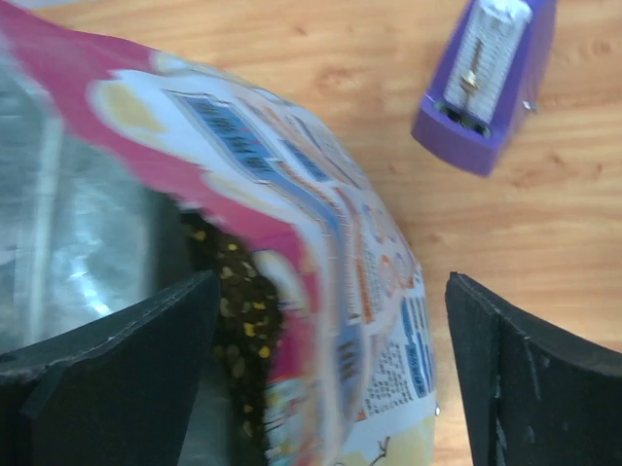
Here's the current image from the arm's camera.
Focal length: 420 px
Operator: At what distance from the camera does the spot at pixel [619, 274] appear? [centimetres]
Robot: 36.5 cm
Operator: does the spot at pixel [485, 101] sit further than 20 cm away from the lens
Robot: yes
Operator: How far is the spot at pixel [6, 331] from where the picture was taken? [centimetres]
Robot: 16.2 cm
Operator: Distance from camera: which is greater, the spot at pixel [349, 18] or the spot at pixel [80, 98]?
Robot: the spot at pixel [349, 18]
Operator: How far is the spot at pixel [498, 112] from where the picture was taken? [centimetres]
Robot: 32.1 cm
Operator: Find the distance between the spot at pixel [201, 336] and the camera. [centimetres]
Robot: 13.4 cm
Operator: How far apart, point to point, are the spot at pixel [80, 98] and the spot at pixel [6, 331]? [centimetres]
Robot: 9.0 cm
